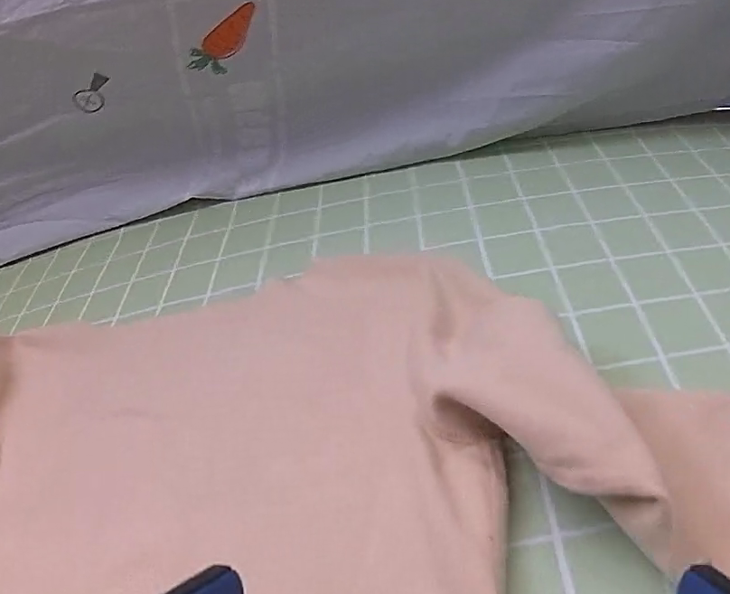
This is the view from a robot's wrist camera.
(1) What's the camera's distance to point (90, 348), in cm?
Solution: 45.5
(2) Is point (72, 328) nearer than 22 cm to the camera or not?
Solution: No
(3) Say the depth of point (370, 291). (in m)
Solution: 0.425
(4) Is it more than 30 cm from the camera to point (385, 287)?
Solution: Yes
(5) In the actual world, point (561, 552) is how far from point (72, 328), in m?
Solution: 0.394
